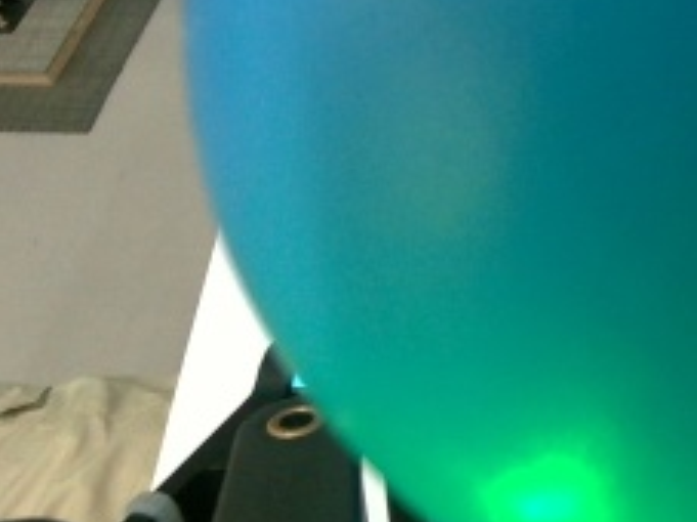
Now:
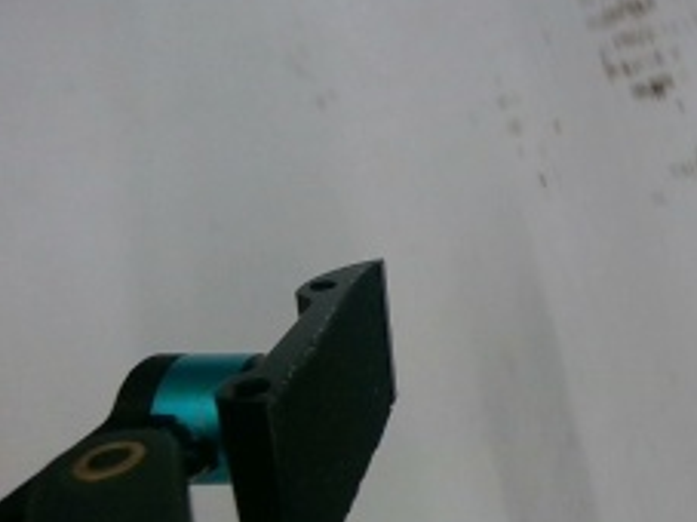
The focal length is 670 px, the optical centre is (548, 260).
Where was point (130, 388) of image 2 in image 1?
on the gripper
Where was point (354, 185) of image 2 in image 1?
out of view
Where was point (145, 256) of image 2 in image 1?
out of view
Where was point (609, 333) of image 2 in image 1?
out of view
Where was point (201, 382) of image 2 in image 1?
on the gripper
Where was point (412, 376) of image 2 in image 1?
out of view
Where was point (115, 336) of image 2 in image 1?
out of view
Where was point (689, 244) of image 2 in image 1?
out of view
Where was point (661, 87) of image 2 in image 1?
out of view
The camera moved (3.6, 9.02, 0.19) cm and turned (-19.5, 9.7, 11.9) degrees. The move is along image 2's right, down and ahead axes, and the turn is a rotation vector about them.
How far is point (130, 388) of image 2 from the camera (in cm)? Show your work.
Same point in image 1: it moves with the camera, so can't triangulate
Estimated depth ≈ 7.4 cm
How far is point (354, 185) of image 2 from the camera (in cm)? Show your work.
Same point in image 1: out of view, so can't triangulate
Estimated depth ≈ 22.7 cm
